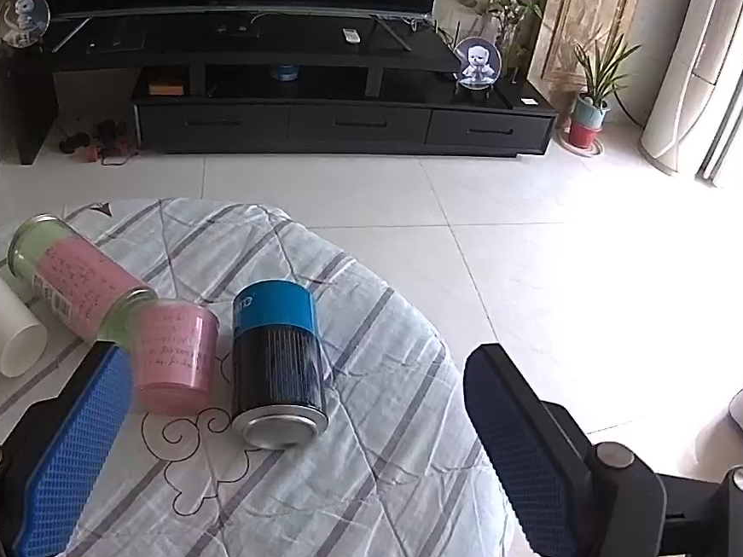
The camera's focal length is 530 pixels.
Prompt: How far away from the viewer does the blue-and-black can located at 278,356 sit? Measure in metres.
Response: About 0.343 metres from the camera.

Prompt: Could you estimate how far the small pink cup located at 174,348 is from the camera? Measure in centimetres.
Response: 34.8 centimetres or so.

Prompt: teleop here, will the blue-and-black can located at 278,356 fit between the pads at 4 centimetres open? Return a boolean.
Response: false

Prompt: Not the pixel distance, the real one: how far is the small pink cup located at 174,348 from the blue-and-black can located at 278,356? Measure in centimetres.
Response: Looks like 7.2 centimetres.

